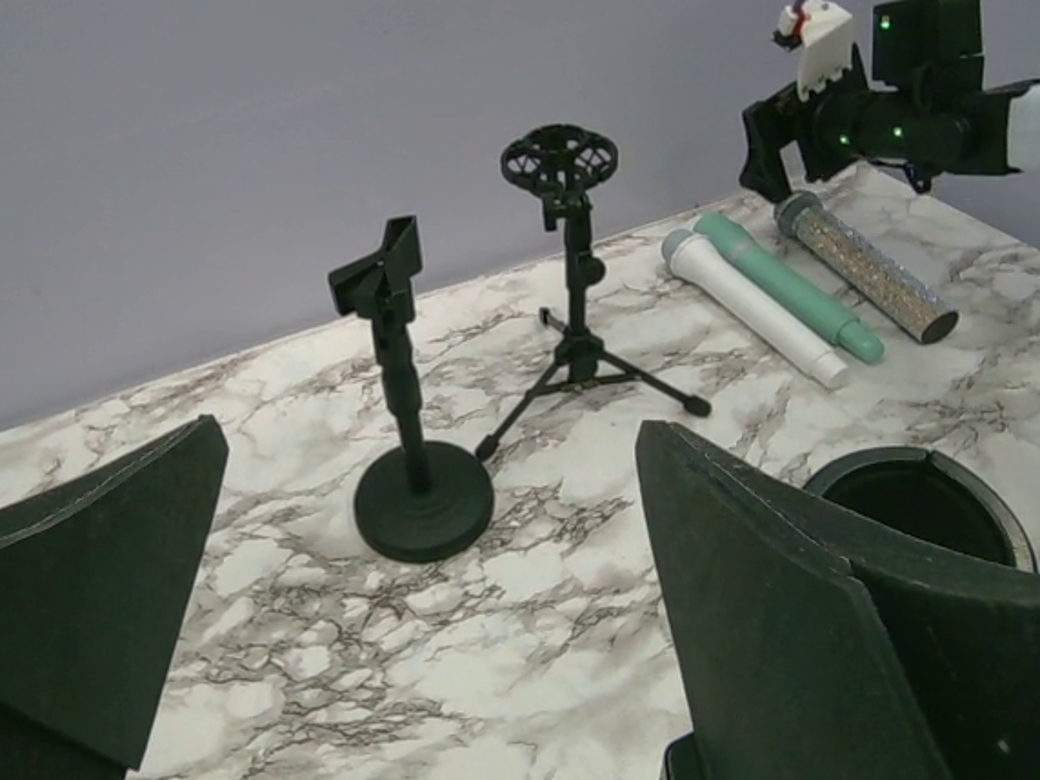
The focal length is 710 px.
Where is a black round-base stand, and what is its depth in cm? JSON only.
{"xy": [410, 524], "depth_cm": 52.8}
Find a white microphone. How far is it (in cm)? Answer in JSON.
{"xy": [691, 257], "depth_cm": 72.4}
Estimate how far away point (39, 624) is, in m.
0.083
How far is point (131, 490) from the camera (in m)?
0.107
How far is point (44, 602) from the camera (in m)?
0.085
